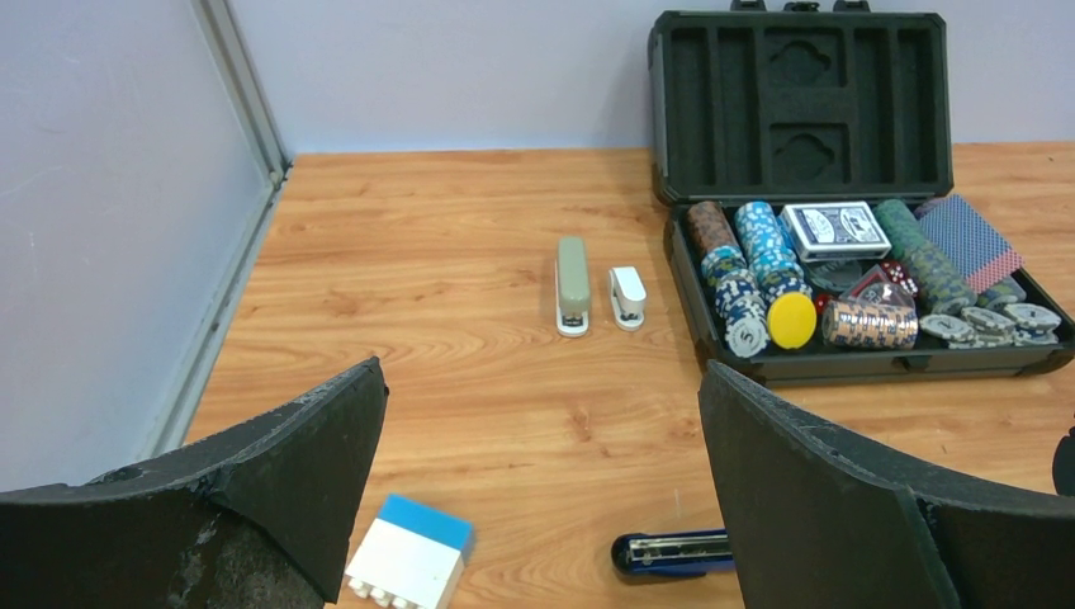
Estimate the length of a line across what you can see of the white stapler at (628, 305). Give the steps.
Physical size ≈ 6.1 cm
Edge pixels: (628, 267), (628, 330)
Size in the image = 330 - 267 = 63 px
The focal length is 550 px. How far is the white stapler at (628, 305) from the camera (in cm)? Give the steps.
Distance from the camera = focal length × physical size / size in the image = 550 × 6.1 / 63 = 53.3 cm
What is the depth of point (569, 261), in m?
0.523
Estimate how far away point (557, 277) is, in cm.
57.0
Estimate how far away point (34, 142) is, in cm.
38.0
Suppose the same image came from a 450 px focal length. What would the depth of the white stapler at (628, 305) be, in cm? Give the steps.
Distance from the camera = focal length × physical size / size in the image = 450 × 6.1 / 63 = 43.6 cm
